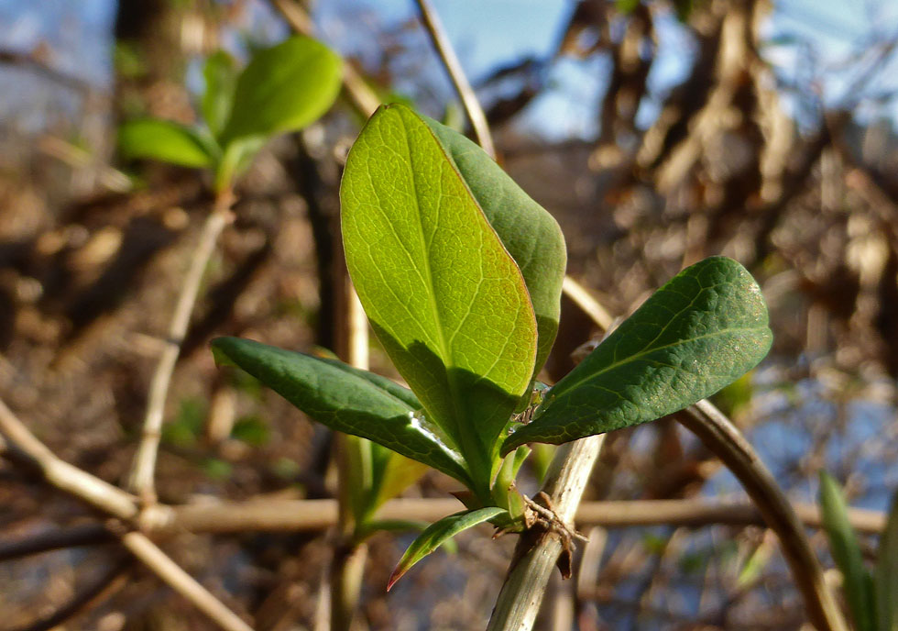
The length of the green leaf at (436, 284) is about 3.7 cm.
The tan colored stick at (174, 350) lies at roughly 18.3 cm from the camera.
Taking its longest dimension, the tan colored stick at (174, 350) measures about 5.8 cm.
